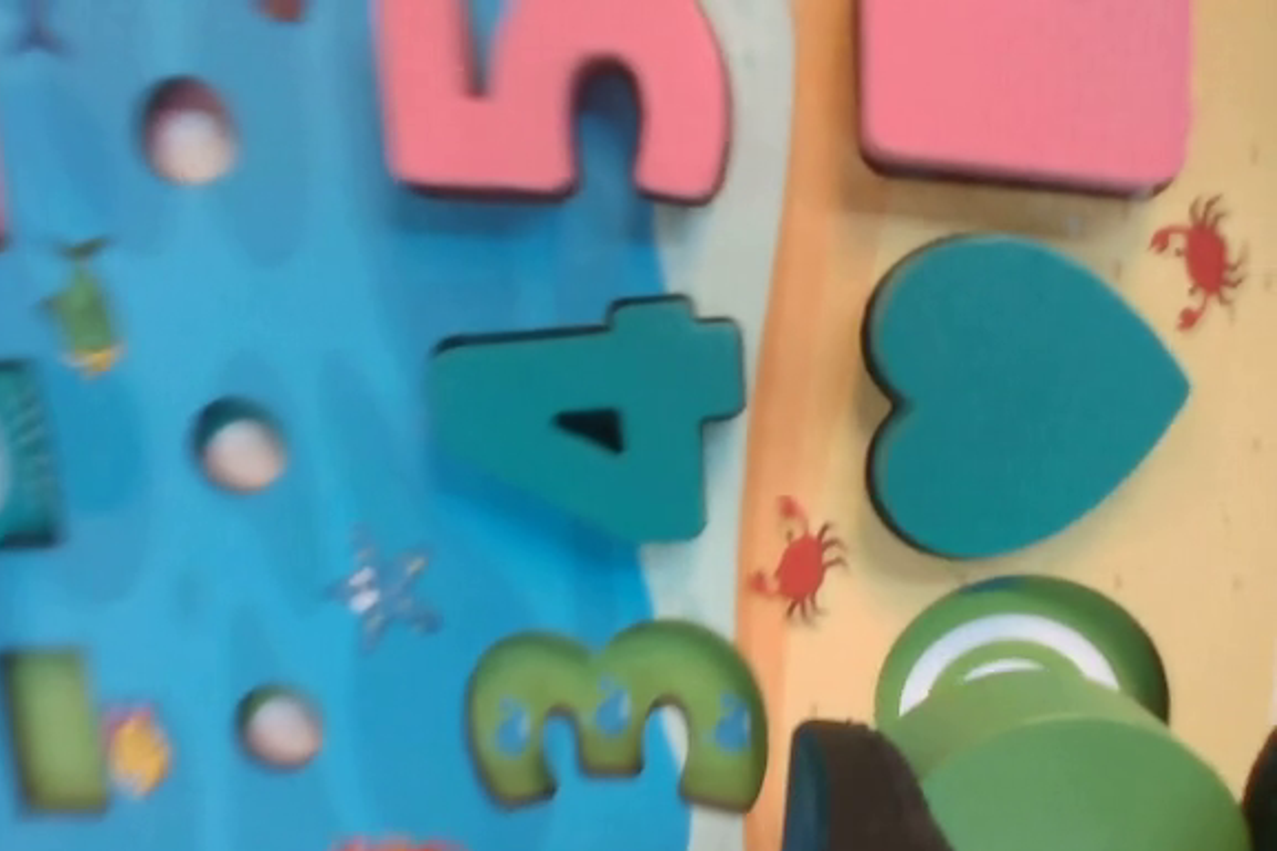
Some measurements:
To tow the teal heart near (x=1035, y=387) toward the nearer side edge of the picture, do you pull it left? Answer: no
Which half of the frame is the worse place to drop a tool that must not touch the teal heart, left or right? Answer: right
